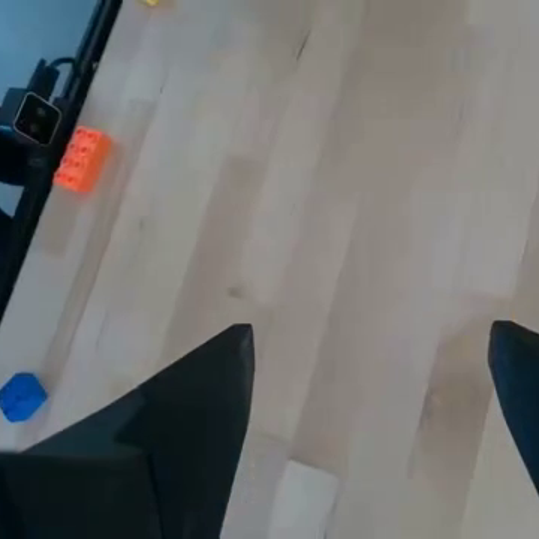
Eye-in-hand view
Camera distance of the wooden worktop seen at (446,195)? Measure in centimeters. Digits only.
41.6

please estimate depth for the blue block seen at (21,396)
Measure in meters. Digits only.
0.442

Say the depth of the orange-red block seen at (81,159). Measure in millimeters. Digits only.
484

